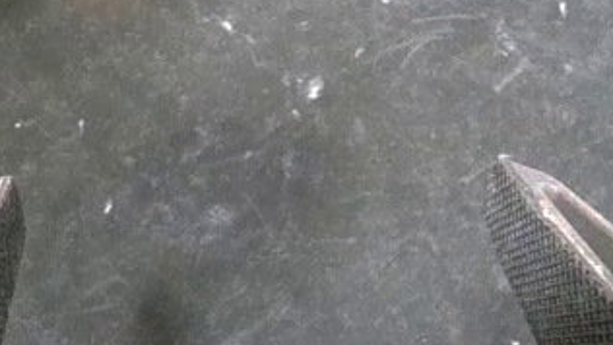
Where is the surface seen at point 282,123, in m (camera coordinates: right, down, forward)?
(-0.009, -0.016, 0.206)

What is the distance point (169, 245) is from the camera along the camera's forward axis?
0.603ft

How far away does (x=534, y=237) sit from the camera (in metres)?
0.11

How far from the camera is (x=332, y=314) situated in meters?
0.19

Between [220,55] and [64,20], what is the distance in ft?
0.17

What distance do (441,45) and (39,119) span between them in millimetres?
139

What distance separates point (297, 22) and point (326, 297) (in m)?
0.09

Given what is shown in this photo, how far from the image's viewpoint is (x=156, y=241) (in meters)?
0.18

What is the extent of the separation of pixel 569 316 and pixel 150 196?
4.82 inches

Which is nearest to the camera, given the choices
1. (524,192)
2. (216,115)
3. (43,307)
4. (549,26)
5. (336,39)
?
(524,192)

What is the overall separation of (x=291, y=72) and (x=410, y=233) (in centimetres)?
6.5

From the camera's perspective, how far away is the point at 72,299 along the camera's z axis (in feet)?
0.56

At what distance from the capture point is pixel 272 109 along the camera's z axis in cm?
20.7

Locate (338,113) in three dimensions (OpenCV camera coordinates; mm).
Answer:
(10, -19, 213)

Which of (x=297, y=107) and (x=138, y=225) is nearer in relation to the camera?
(x=138, y=225)

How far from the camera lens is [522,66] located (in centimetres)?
23.9

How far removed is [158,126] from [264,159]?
35 millimetres

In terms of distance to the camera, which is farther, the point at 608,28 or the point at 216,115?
the point at 608,28

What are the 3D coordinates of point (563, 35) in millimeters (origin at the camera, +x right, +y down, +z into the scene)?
(91, -49, 248)

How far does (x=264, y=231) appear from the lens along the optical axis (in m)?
0.19

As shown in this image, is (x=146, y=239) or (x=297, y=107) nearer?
(x=146, y=239)

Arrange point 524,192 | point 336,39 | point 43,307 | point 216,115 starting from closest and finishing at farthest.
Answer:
point 524,192 → point 43,307 → point 216,115 → point 336,39

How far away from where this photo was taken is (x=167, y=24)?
205mm
